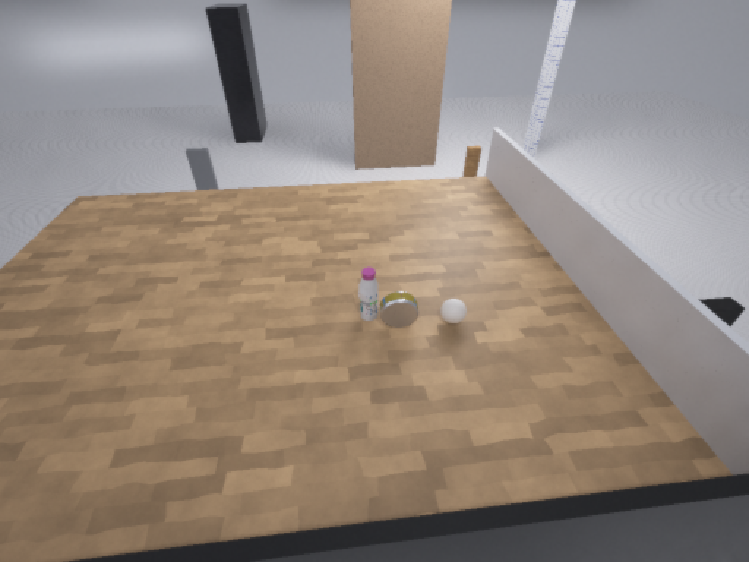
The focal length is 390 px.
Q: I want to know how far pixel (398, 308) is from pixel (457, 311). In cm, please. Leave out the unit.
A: 13.1
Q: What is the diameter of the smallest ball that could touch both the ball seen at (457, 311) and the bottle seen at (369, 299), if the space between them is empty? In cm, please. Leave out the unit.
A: 14.4
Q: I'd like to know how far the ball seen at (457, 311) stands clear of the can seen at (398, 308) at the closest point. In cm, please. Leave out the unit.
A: 5.5
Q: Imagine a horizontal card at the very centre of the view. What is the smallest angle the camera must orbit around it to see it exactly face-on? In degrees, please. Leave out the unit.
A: 51
